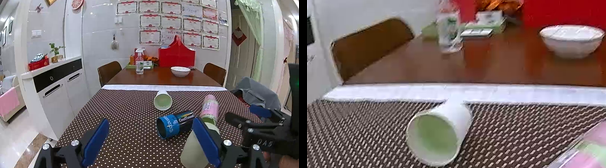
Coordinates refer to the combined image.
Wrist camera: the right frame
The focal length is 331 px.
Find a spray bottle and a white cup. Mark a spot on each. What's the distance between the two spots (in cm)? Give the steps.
Spray bottle: at (448, 26), depth ≈ 90.8 cm
White cup: at (438, 132), depth ≈ 43.1 cm
Gap in the image plane ≈ 29.5 cm
Depth gap = 90.8 - 43.1 = 47.7 cm
Total distance = sqrt(gap in the image plane^2 + depth gap^2) = sqrt(29.5^2 + 47.7^2) = 56.1 cm
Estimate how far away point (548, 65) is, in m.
0.754
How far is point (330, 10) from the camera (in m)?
1.561
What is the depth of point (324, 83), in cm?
172.6
